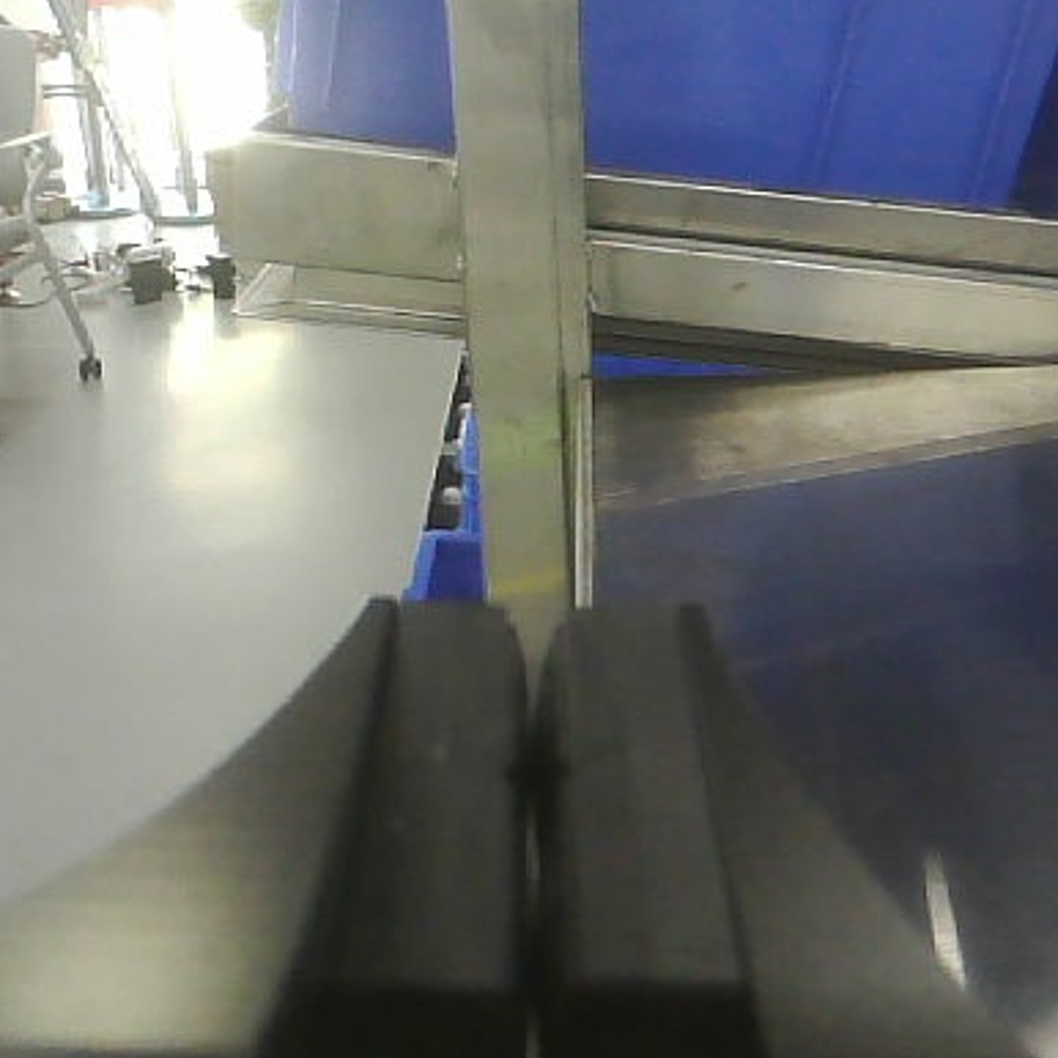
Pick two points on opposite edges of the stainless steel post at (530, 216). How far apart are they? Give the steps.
True size ≈ 6.1 cm
Endpoints: (461, 219), (581, 214)
Size in pixels = √((581 - 461)² + (219 - 214)²) = 120 px
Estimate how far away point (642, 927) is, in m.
0.074
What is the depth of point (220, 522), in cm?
228.7
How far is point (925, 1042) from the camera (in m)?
0.064
